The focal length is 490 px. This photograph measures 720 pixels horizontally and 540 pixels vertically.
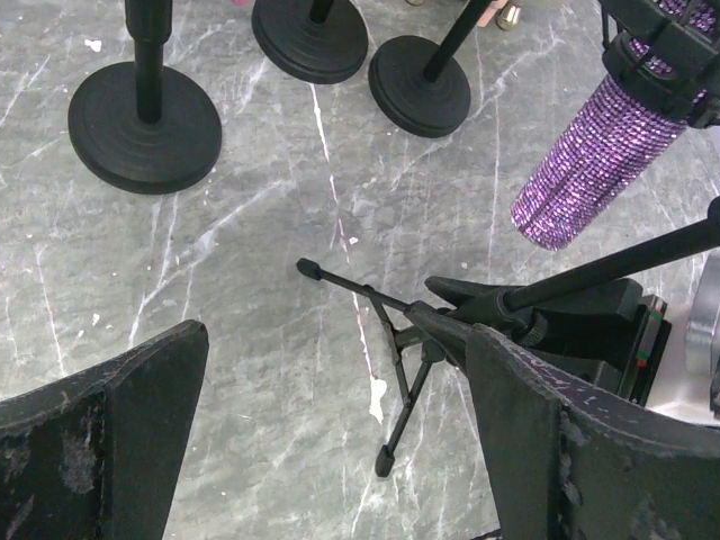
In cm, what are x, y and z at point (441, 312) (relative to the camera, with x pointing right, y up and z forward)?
(5.4, -2.8, 32.0)

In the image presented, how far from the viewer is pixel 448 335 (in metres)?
0.288

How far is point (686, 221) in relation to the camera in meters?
0.612

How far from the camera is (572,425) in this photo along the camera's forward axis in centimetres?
7.7

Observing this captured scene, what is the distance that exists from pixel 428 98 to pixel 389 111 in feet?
0.138

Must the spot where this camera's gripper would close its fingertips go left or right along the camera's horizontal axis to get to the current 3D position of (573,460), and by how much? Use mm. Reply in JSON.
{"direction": "right", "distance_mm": 41}

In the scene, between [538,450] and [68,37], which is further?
[68,37]

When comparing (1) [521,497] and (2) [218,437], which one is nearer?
(1) [521,497]

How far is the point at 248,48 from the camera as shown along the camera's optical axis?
436mm

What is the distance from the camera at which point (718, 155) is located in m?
0.686

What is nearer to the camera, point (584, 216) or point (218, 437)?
point (584, 216)

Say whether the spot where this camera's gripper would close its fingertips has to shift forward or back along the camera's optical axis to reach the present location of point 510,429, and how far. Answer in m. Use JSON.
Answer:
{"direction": "back", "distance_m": 0.043}

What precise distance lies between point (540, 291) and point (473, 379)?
145 mm

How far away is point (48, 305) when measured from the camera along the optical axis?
12.46 inches

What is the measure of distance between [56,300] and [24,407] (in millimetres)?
278

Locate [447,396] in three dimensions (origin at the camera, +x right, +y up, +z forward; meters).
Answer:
(0.073, -0.107, 0.409)

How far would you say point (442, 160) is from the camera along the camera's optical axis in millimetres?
485

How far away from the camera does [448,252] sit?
0.453 metres

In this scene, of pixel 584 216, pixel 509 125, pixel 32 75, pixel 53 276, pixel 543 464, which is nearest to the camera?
pixel 543 464

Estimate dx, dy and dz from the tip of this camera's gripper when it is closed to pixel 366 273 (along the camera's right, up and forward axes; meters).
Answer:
(0.013, 0.015, 0.265)

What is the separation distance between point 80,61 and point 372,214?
0.861 ft

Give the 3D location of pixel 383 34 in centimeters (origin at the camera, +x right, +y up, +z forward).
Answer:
(2.4, 24.5, 50.5)

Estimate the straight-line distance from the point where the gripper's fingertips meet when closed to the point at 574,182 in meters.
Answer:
0.140

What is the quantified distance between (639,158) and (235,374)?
281 millimetres

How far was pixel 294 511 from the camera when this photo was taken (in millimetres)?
337

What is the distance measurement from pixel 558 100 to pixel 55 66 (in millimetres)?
521

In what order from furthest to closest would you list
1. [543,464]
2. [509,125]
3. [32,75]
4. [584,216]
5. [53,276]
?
[509,125] → [32,75] → [53,276] → [584,216] → [543,464]
